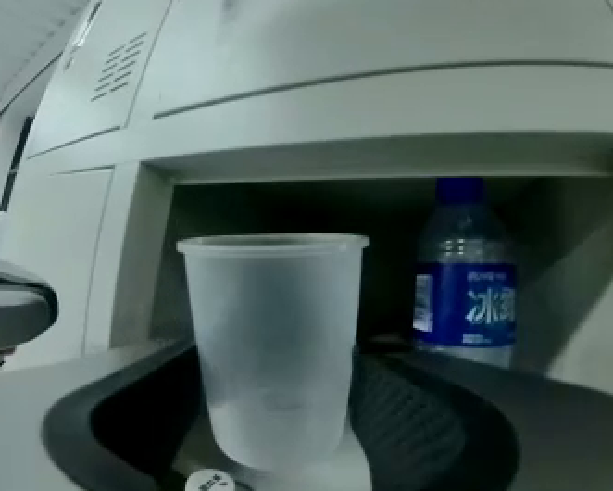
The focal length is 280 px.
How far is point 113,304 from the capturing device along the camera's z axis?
143 millimetres

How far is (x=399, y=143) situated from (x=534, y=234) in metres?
0.191

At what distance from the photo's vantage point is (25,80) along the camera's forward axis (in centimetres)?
164.7

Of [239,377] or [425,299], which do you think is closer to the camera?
[239,377]

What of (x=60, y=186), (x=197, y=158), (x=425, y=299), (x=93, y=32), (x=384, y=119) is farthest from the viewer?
(x=93, y=32)

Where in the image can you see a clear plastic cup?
(273,315)

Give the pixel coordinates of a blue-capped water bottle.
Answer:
[463, 269]

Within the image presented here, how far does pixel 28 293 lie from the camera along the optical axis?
100 millimetres

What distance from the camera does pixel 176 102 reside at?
0.472 ft

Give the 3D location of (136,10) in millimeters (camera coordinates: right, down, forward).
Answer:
(-174, -242, 196)

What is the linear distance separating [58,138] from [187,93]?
0.666 ft

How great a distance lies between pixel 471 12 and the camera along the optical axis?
0.089m

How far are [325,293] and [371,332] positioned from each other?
296mm

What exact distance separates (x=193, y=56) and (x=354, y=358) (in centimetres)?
18.8

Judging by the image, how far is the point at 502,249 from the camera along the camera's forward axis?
0.153m

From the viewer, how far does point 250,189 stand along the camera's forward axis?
0.295 meters

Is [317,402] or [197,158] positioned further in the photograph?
[197,158]

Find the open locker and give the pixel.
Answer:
[550, 262]

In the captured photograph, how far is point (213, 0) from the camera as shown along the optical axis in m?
0.148

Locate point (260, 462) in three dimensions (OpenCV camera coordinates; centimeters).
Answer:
(-1.4, 7.6, 8.6)
